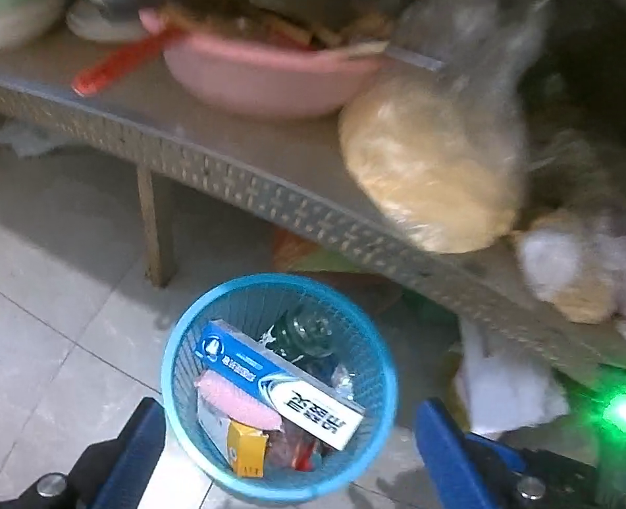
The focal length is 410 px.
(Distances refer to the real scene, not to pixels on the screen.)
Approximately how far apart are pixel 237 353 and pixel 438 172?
0.919 ft

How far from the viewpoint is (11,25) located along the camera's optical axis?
36.8cm

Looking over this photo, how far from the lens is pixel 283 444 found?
455mm

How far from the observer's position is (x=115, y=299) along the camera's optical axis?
0.624m

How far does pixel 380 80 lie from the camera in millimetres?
337

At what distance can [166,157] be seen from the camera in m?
0.375

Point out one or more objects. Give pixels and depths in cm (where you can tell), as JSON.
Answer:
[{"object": "dark glass bottle", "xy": [303, 330]}, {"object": "pink basin", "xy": [264, 72], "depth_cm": 31.4}, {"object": "small yellow box", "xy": [247, 450], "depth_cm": 40.4}, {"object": "perforated grey shelf", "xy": [220, 172], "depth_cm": 36.7}, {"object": "blue mesh wastebasket", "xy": [185, 388]}]

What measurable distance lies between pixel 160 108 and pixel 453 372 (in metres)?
0.649

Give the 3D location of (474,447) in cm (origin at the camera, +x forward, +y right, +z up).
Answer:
(8.7, 4.2, -4.7)

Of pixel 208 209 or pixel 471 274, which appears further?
pixel 208 209

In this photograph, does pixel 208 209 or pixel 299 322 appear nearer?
pixel 299 322

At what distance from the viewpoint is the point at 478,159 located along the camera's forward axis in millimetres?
328

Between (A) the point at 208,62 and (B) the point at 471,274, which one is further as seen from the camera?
(B) the point at 471,274

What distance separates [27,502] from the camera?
0.053m

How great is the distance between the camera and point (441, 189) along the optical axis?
1.121 feet

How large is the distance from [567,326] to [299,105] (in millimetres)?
342

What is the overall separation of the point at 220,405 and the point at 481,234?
0.318 metres

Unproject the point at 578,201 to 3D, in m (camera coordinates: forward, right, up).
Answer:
(0.384, 0.299, 0.069)
